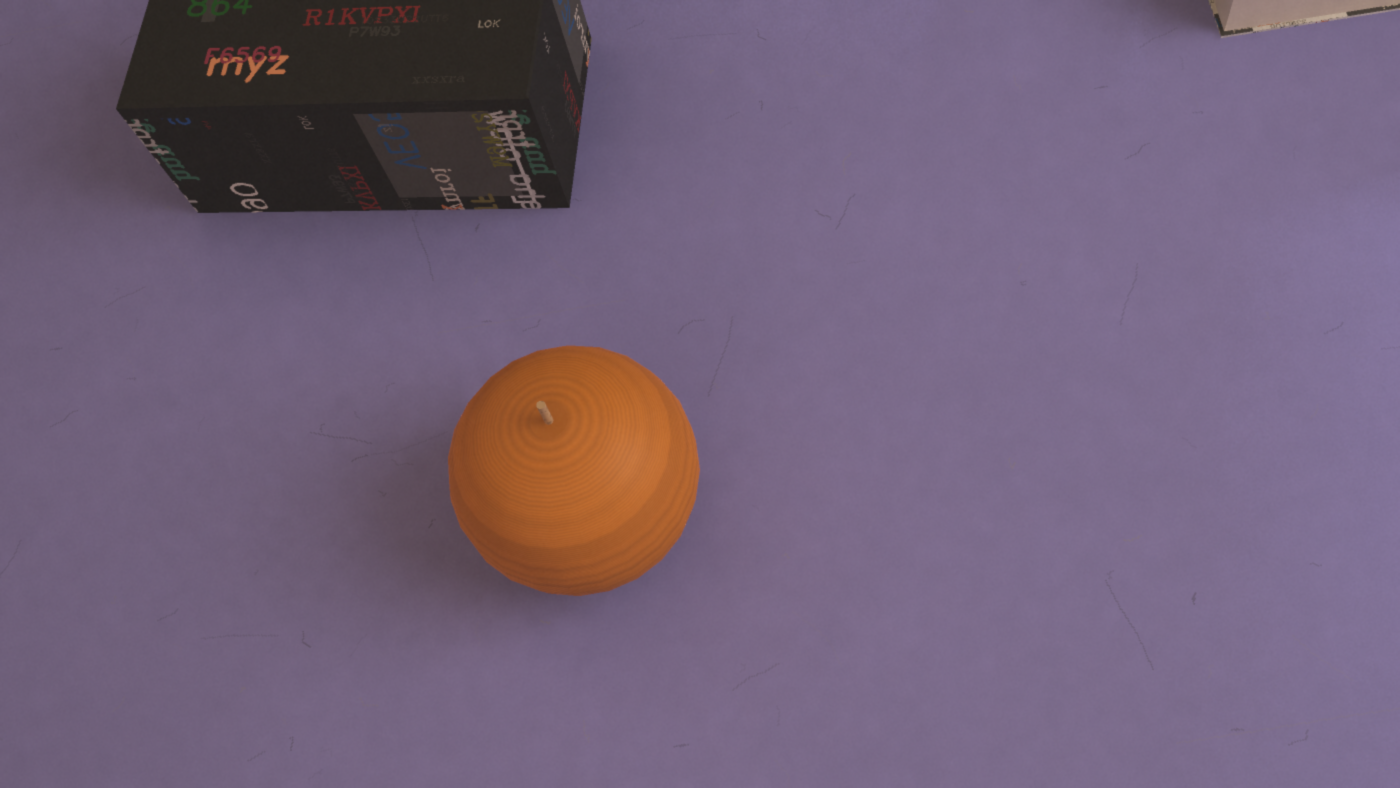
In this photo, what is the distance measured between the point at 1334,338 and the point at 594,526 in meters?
0.245

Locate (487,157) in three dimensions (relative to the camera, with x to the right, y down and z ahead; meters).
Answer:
(-0.073, -0.081, 0.495)

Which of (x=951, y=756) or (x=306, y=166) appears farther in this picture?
(x=306, y=166)

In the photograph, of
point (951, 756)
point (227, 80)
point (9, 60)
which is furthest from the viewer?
point (9, 60)

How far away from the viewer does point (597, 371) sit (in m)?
0.415

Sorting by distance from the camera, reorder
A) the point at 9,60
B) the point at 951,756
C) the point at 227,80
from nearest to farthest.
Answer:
the point at 951,756, the point at 227,80, the point at 9,60

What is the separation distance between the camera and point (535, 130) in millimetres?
479

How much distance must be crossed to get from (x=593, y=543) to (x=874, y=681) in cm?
9.6

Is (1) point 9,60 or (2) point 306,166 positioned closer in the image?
(2) point 306,166

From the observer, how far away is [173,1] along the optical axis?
50.2 cm

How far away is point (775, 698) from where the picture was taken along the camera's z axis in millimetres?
432

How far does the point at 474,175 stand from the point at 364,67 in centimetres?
5.3

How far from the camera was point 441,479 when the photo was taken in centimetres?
47.9

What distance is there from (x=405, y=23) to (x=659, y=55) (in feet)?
0.343

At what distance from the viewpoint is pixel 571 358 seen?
1.376ft

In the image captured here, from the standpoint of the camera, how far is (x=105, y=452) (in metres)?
0.500

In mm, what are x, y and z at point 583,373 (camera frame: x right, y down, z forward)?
(-33, -6, 414)

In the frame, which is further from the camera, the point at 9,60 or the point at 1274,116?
the point at 9,60

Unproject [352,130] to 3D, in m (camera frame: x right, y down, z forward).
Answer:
(-0.117, -0.089, 0.486)

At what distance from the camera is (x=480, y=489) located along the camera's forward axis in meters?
0.408

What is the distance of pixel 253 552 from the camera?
0.475m

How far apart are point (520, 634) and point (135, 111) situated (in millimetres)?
219

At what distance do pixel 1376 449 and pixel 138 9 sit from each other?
0.494 metres
